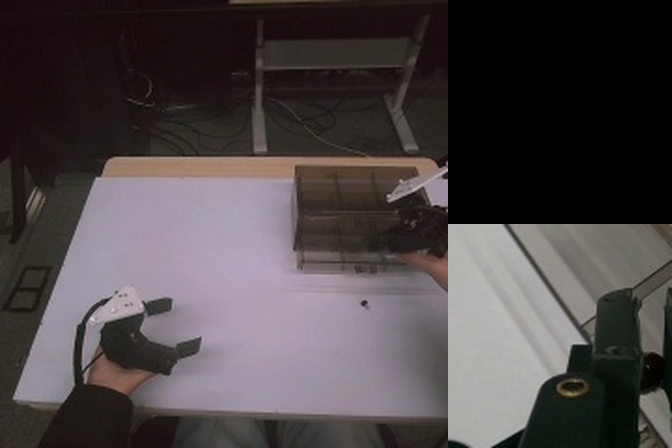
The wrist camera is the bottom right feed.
the point at (511,249) z-depth: 9.1in
distance camera to the open drawer located at (586,225): 8.8in
closer to camera (the point at (616,422) vs the point at (512,258)): The point at (616,422)
the point at (463,264) distance to camera: 9.3in
